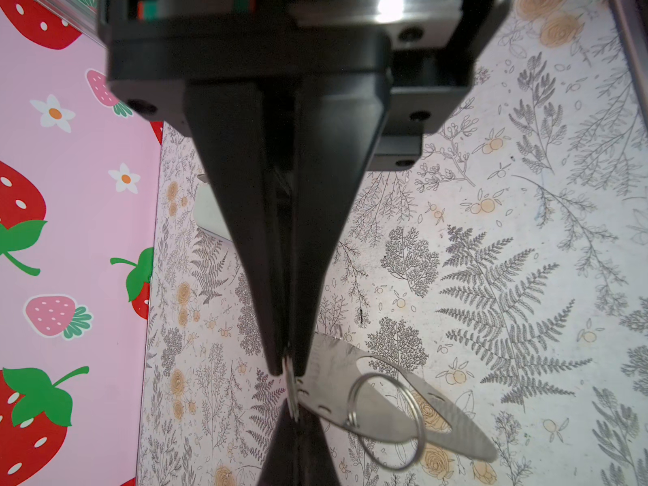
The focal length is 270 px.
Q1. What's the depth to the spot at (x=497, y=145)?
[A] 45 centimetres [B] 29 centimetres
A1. B

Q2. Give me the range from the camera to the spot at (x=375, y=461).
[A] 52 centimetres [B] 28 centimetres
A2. B

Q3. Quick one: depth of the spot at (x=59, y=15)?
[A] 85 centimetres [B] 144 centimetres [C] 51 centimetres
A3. C

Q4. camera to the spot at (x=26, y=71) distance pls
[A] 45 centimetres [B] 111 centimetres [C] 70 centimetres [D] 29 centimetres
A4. A

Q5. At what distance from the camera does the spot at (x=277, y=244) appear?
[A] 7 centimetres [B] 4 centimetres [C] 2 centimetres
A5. A

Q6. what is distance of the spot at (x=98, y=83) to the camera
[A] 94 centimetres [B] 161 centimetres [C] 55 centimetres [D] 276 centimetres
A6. C

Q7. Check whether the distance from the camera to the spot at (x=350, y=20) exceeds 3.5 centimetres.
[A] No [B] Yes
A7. B

